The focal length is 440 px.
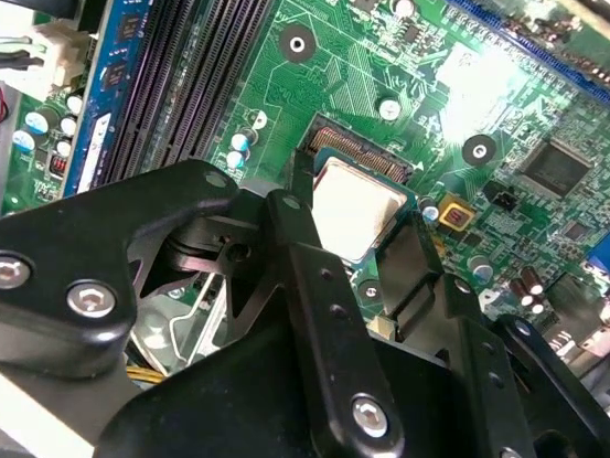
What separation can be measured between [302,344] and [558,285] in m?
0.155

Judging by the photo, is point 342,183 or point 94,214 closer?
point 94,214

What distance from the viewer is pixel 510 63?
14.4cm

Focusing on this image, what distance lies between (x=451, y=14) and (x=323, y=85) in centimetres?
4.7

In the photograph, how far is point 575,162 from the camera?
6.17 inches

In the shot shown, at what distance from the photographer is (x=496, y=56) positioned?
0.470ft

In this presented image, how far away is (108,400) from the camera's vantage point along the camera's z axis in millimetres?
63

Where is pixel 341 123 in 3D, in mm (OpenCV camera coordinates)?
(13, -38, 159)

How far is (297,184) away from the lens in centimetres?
13.0

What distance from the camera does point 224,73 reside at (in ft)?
0.495

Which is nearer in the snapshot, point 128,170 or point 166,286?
point 166,286

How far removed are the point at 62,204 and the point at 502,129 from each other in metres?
0.142

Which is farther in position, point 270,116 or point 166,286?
point 270,116

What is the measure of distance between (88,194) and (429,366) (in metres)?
0.076

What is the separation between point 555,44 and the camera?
10.5 centimetres

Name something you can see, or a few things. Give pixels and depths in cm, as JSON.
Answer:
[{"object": "cpu", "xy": [356, 204], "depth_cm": 14.7}]

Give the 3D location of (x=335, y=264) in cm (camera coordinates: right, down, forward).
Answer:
(0.7, 0.8, 9.4)

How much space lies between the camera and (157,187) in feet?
0.313
